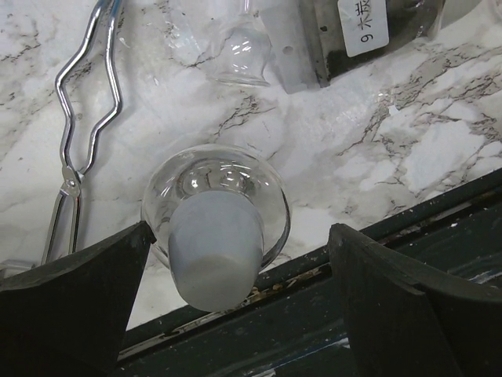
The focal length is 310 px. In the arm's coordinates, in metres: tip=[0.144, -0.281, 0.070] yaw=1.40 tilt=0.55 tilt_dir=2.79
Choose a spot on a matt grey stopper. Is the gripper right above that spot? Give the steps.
Matt grey stopper: pixel (215, 251)
Going straight down, the gripper lands at: (239, 231)
Offset right in the picture ≈ -0.011 m
Offset up in the picture ≈ 0.010 m (as if seen from straight overhead; perspective puts the point's pixel below the landing spot)
Picture right, in the arm's axes = (cos(yaw), sin(yaw)) = (cos(1.40), sin(1.40)) = (0.170, 0.985)
Picture up, in the arm's axes = (-sin(yaw), cos(yaw)) = (-0.985, 0.170)
Move = offset right · picture right + offset up · picture up = -0.011 · (0.170, 0.985) + 0.010 · (-0.985, 0.170) = (-0.012, -0.009) m
Goal = tip + move = (0.144, -0.281) + (-0.012, -0.009) = (0.132, -0.290) m
Length of the move = √((-0.012)² + (-0.009)²) = 0.015 m
Lined up (within 0.02 m)? 0.015 < 0.02, so yes
